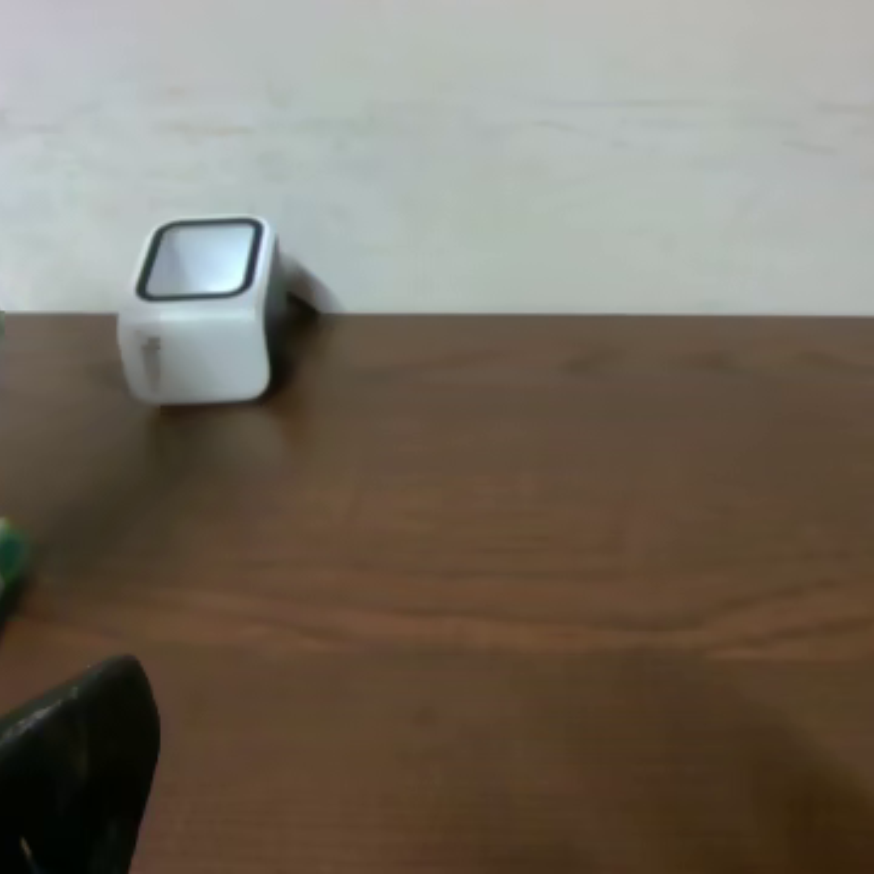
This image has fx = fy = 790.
The white barcode scanner at (200, 319), relative to the gripper: left side or right side?

Left.

